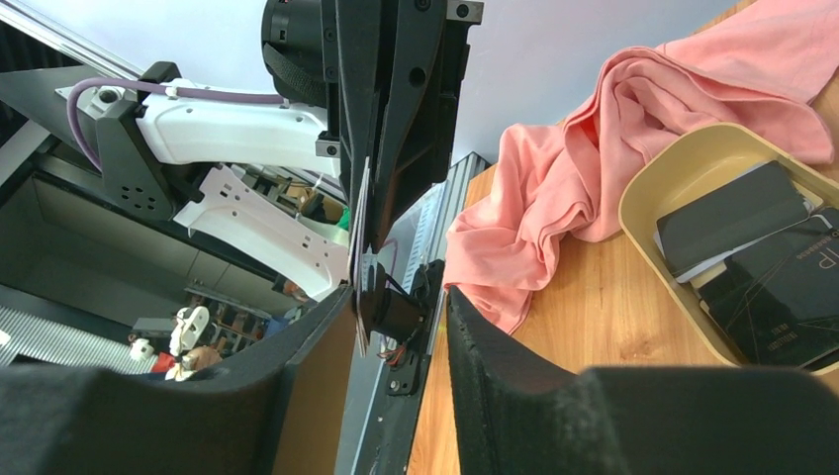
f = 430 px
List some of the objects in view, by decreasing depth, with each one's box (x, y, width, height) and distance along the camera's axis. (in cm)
- pink cloth: [444, 0, 395, 332], 33.2 cm
- beige plastic tray: [619, 124, 220, 264], 32.4 cm

